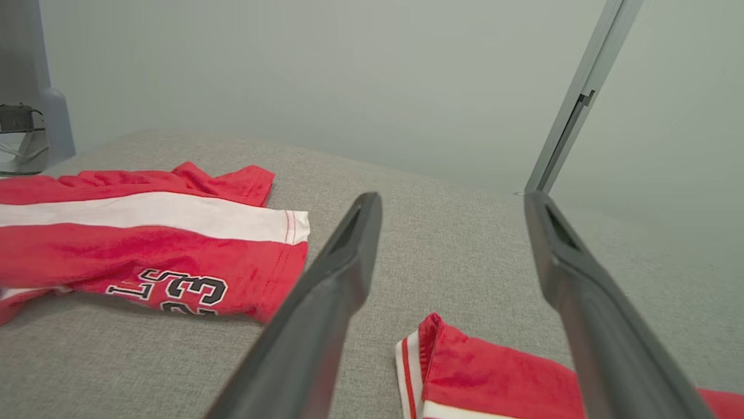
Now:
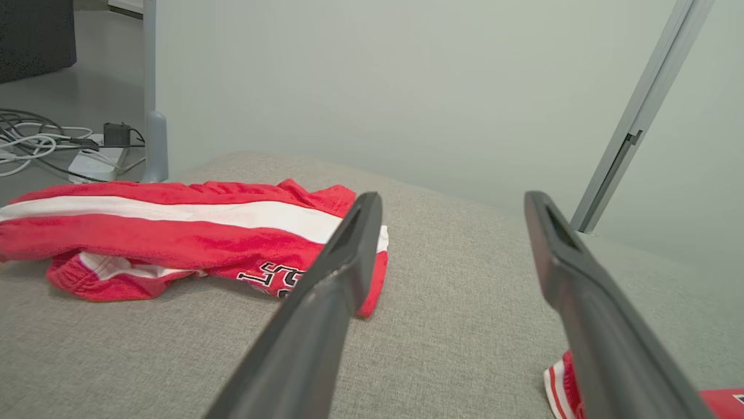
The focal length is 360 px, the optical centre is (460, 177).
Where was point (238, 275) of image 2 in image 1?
[108, 289]
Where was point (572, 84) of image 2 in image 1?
[523, 42]
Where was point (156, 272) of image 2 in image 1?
[0, 293]
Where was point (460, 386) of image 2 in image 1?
[390, 396]
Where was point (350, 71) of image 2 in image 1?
[274, 32]
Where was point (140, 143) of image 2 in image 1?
[43, 126]
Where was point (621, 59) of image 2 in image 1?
[572, 14]
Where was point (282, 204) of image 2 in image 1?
[173, 194]
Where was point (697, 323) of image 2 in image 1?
[650, 290]
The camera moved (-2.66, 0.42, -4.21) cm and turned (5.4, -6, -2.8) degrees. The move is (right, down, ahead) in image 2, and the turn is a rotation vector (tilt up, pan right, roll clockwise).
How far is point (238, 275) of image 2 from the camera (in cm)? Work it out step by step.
Same point in image 1: (108, 289)
Lens distortion: too large to triangulate
Depth ≈ 25.4 cm
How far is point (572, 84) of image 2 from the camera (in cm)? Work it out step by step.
Same point in image 1: (523, 42)
Lens distortion: small
Corrected for the turn = (523, 42) rotated by (-5.4, 6, 2.8) degrees = (566, 81)
Shift in x = 566 - 572 = -6 px, too small to triangulate
Depth ≈ 72.3 cm
